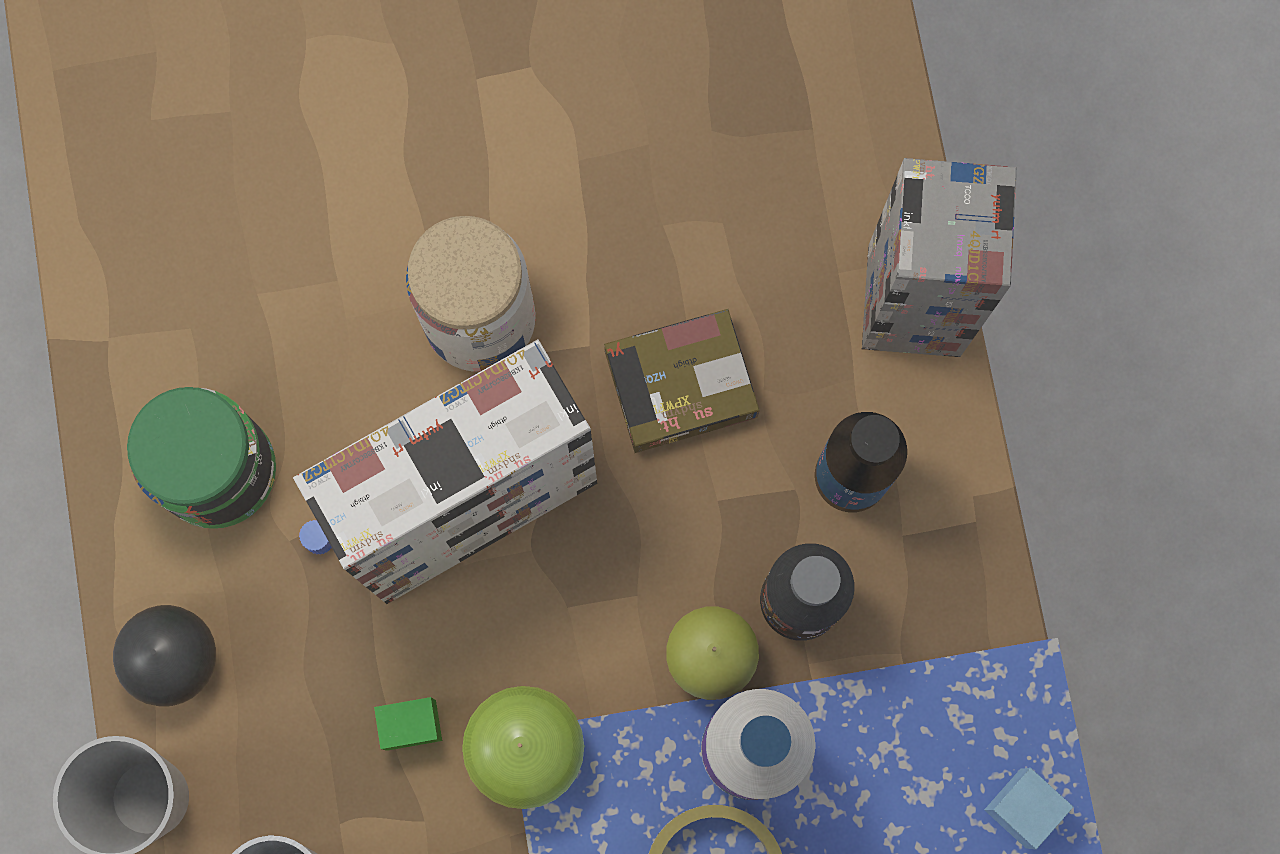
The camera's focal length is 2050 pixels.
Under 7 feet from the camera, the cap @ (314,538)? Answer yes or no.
yes
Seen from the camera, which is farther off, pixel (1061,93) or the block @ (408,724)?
pixel (1061,93)
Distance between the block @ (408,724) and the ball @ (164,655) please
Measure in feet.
0.5
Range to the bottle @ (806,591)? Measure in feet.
4.2
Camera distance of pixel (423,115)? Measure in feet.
4.8
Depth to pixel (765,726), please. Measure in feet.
4.0
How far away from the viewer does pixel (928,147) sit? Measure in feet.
4.8
